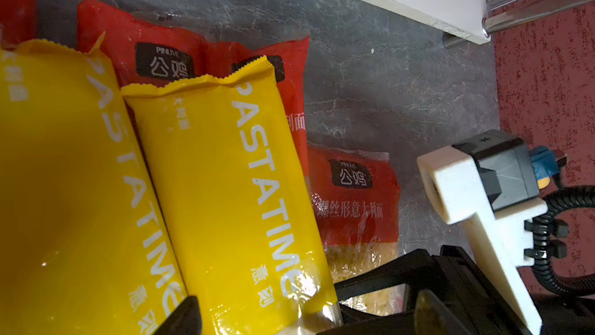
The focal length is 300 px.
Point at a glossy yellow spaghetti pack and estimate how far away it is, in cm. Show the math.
Location: (215, 133)
Edges: (179, 263), (315, 224)
Apparent size = √((315 - 179)² + (263 - 224)²) = 141 px
Real size ≈ 8.1 cm
Depth = focal length × real size / apparent size = 300 × 8.1 / 141 = 17.2 cm
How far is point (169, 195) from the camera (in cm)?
16.4
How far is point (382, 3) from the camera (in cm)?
31.5
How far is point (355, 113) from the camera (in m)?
0.355
